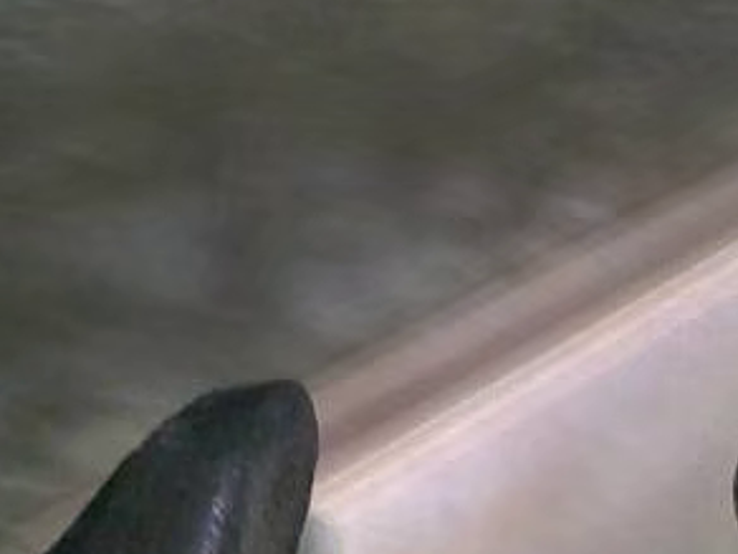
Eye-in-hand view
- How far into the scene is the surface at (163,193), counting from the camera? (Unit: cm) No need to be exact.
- Estimated at 15 cm.
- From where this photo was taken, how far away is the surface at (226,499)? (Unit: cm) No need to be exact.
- Estimated at 8 cm.
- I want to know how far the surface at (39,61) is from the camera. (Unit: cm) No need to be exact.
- It's about 13 cm away.
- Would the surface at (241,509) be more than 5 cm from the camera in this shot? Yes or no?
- Yes
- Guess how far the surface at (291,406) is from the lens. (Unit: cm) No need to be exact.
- That's 10 cm.
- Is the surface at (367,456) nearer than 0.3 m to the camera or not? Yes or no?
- Yes
